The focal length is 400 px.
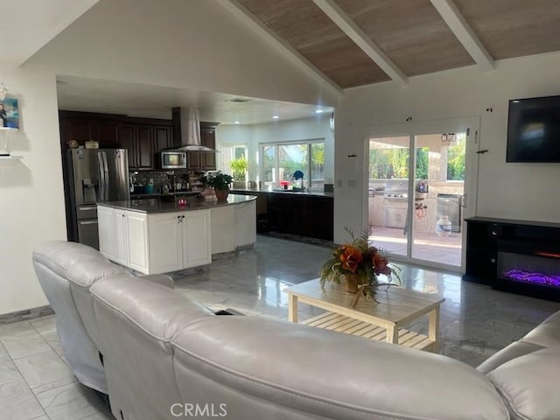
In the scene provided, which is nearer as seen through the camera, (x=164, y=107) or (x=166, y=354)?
(x=166, y=354)

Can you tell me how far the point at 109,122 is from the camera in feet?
23.8

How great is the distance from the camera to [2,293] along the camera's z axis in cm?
384

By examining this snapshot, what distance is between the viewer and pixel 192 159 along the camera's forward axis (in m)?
8.69

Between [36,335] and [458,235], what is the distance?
5.05 meters

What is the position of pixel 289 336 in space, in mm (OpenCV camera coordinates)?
(25, 338, 1070)

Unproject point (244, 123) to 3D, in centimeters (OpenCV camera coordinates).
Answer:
(-85, -208, 965)

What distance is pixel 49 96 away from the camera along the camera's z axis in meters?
3.92

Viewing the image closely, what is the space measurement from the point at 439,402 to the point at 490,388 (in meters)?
0.13

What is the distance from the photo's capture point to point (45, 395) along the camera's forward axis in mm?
2568

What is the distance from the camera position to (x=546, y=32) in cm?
420

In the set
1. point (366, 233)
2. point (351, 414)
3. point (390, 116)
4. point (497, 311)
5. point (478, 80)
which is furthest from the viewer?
point (390, 116)

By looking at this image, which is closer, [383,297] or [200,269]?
[383,297]

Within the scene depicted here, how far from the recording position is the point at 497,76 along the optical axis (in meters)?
4.93

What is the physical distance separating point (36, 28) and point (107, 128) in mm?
4893

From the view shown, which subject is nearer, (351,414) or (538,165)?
(351,414)

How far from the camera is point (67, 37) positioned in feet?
13.0

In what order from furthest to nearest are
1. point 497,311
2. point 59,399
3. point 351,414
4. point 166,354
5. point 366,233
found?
point 497,311 → point 366,233 → point 59,399 → point 166,354 → point 351,414

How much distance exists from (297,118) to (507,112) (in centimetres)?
467

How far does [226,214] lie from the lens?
20.3ft

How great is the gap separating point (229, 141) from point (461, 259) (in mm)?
6393

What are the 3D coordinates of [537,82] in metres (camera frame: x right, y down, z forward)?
(2.98, -1.47, 4.62)

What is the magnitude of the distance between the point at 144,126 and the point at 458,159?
571 centimetres
